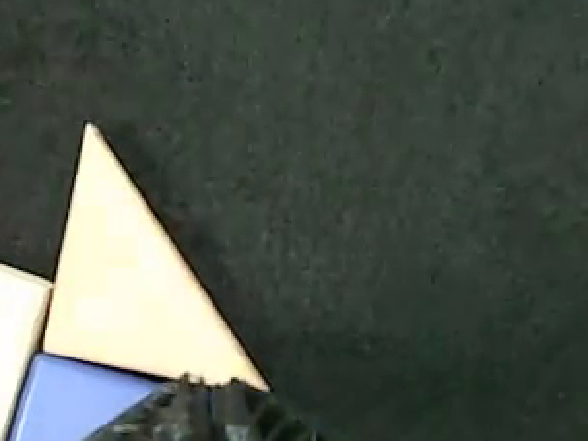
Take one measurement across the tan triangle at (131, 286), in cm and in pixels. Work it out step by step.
Physical size ≈ 2.5 cm
Opposite edges: (43, 345), (179, 255)
Size in pixels = sqrt((179 - 43)^2 + (345 - 255)^2) = 163 px
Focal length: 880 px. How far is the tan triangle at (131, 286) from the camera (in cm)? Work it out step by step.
Depth = focal length * physical size / size in pixels = 880 * 2.5 / 163 = 13.5 cm
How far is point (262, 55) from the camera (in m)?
0.139
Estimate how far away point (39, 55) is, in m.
0.139
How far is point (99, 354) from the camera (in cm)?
13.4
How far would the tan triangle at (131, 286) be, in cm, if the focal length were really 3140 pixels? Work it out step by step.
Depth = focal length * physical size / size in pixels = 3140 * 2.5 / 163 = 48.2 cm
